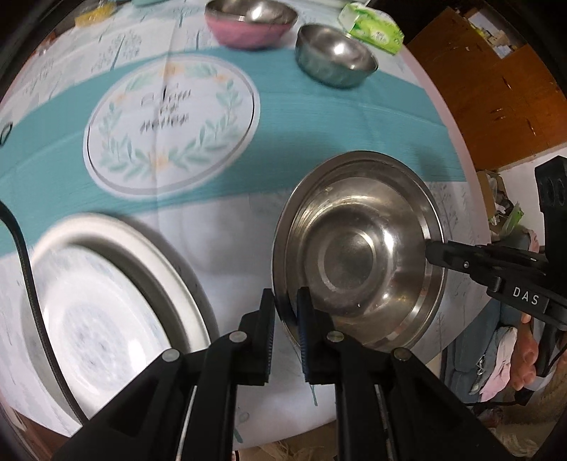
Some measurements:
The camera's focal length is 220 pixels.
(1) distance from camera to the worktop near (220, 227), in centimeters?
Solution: About 17.4 cm.
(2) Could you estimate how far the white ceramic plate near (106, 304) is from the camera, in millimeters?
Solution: About 124 mm.
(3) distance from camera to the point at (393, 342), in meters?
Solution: About 0.146 m.
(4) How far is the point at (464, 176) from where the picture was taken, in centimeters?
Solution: About 30.2 cm.
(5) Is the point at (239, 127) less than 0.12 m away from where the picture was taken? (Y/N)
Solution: N.
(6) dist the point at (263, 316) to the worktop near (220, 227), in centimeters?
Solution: About 10.3 cm.
